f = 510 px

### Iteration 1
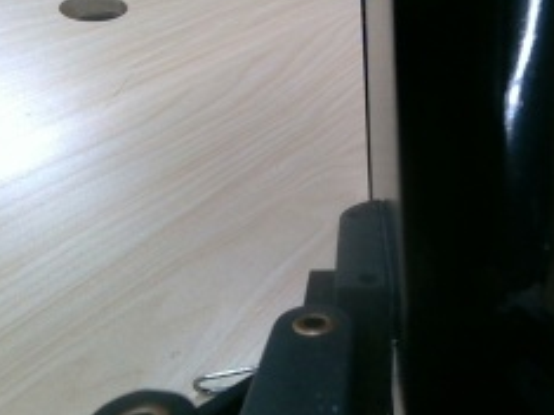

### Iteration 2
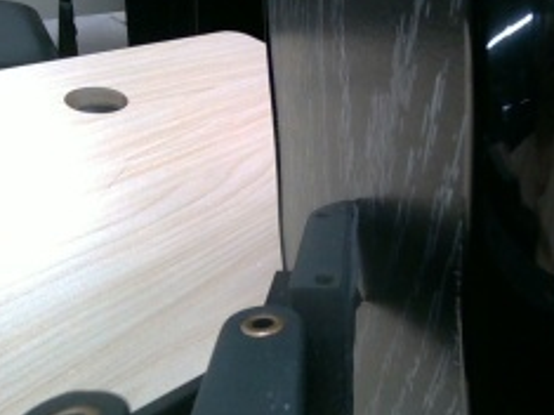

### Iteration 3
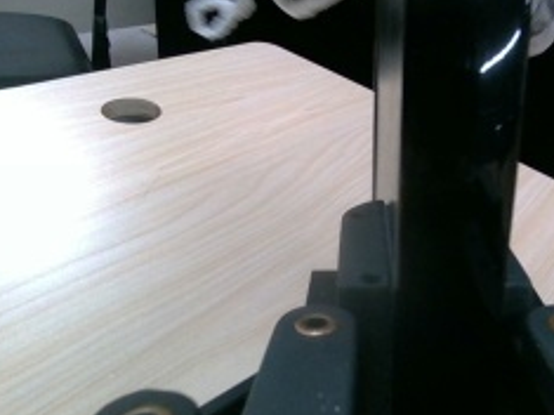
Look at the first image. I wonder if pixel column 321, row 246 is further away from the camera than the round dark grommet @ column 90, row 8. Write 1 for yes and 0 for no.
0
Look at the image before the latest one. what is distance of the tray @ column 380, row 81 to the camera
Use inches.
About 3 inches
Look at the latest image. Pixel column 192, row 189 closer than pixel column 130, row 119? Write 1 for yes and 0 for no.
1
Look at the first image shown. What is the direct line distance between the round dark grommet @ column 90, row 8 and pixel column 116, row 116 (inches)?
About 6 inches
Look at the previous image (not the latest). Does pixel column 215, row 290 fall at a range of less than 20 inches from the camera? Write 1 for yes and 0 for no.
1
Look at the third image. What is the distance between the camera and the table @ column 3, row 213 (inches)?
About 14 inches
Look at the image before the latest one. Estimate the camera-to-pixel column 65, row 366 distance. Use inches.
About 10 inches
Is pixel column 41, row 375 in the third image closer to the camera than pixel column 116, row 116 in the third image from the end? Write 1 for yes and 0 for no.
1
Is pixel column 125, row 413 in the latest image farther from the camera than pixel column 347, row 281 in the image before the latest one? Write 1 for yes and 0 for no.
0
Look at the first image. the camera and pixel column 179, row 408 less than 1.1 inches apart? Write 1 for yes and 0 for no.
0
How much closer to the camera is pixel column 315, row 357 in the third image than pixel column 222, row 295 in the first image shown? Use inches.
7 inches
